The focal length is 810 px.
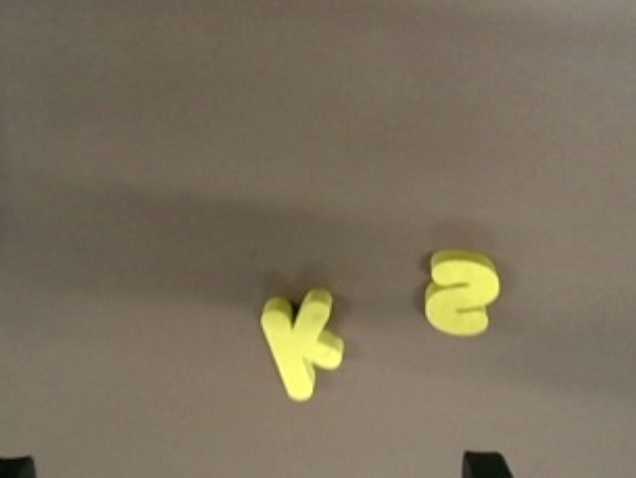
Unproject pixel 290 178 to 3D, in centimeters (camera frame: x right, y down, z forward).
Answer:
(-0.8, -1.8, 23.2)

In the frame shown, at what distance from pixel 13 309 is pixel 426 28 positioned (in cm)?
15.9

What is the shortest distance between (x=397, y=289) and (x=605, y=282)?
0.060 meters

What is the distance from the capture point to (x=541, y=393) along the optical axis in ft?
0.841

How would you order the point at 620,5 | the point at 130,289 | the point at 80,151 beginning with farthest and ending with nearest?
the point at 130,289 → the point at 80,151 → the point at 620,5

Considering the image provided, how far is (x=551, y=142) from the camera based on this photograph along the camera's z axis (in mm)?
219

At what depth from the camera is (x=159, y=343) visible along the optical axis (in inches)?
10.33

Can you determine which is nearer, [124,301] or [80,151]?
[80,151]

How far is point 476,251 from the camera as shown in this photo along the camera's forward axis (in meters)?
0.236

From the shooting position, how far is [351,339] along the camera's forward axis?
0.255 metres

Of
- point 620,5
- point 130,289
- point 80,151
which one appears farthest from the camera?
point 130,289

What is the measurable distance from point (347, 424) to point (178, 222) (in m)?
0.087

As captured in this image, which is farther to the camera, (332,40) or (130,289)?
(130,289)

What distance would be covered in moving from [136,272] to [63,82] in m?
0.063

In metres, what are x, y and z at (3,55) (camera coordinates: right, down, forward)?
(-0.089, -0.052, 0.223)

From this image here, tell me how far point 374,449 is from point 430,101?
12.1 cm

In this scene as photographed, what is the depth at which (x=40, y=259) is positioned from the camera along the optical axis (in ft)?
0.829

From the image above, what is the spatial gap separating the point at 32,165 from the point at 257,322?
0.273 ft

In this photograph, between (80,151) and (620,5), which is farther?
(80,151)

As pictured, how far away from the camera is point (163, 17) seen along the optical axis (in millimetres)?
214

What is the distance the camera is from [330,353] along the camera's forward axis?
0.823ft

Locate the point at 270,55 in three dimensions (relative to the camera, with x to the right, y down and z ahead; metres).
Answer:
(-0.013, -0.050, 0.216)

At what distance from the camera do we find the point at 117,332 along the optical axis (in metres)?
0.262
